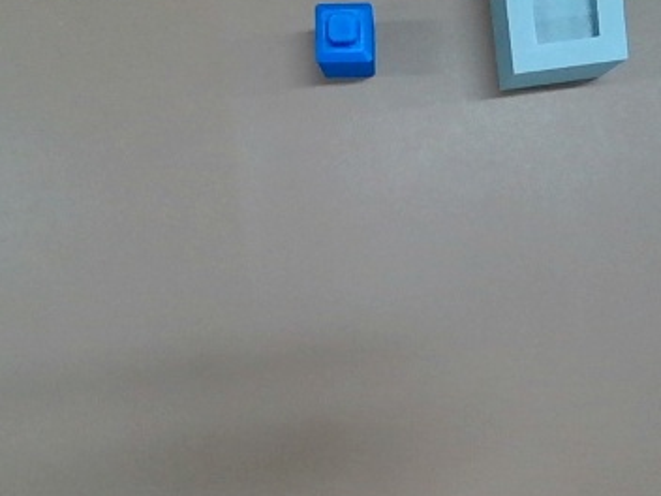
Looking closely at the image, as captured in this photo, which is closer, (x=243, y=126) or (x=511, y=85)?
(x=511, y=85)

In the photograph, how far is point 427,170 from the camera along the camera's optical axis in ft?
2.141

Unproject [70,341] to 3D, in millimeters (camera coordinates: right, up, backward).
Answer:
(-241, -87, -686)

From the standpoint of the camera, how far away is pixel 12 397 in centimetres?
69.3

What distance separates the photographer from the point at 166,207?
2.216 feet

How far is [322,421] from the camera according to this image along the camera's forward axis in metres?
0.665

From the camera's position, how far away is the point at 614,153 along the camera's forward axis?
63.6 cm

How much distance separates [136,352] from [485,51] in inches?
16.48

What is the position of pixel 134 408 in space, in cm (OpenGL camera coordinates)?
(-18.3, -15.1, -68.2)

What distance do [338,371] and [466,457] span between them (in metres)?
0.144

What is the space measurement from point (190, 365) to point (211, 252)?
0.107 m

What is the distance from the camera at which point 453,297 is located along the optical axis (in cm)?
65.2

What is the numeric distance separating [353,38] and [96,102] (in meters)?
0.251

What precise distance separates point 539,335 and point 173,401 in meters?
0.344

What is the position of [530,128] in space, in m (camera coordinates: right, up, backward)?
(0.179, 0.106, -0.643)

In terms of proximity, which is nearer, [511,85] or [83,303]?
[511,85]

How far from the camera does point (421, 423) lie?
0.657 meters

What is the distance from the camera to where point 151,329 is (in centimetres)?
67.9

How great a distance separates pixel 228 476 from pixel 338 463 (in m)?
0.106

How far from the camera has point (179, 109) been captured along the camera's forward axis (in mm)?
672

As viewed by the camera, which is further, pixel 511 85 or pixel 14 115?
pixel 14 115
